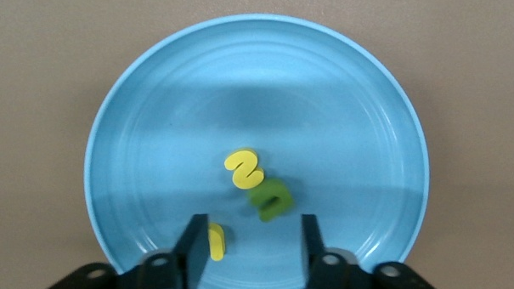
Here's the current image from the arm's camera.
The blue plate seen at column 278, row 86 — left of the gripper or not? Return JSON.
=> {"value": false}
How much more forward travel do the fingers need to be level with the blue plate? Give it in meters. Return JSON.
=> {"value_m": 0.039}
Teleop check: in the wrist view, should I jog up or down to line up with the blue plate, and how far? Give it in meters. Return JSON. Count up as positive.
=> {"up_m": 0.072}
